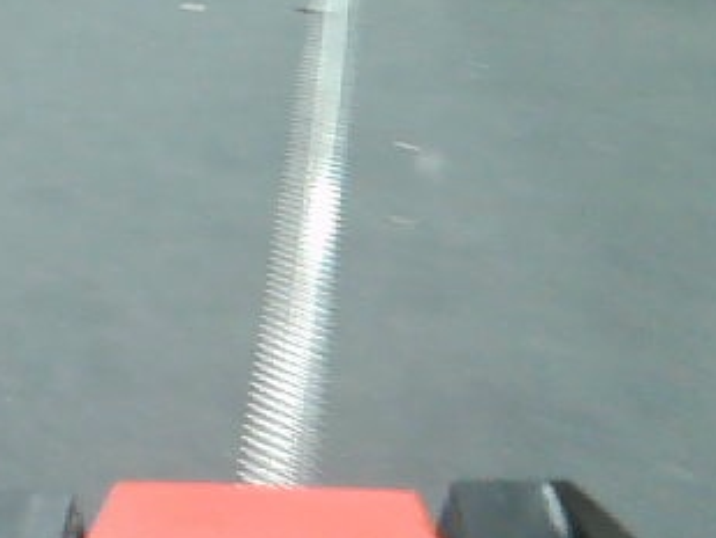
Query: When you look at this photo, can you tell me which of the two, the spot at pixel [545, 24] or the spot at pixel [223, 529], is positioned farther away from the camera that took it? Tell me briefly.
Result: The farther one is the spot at pixel [545, 24].
Query: What's farther from the viewpoint: the spot at pixel [573, 15] or the spot at pixel [91, 212]? Tell me briefly.
Result: The spot at pixel [573, 15], by depth.
Query: Depth of the spot at pixel [633, 267] from the viewer in mm? No need to be exact. Tell me briefly.
Result: I'd say 628 millimetres.
Query: How far is the spot at pixel [91, 212] away from the spot at pixel [167, 195] in mm? No need to be exact. Tell me briefly.
Result: They're about 46 millimetres apart.
Query: How far is the spot at pixel [246, 124] from me, looking through this camera in mm? No need to be exact. Tell me briefly.
Result: Close to 730 millimetres.
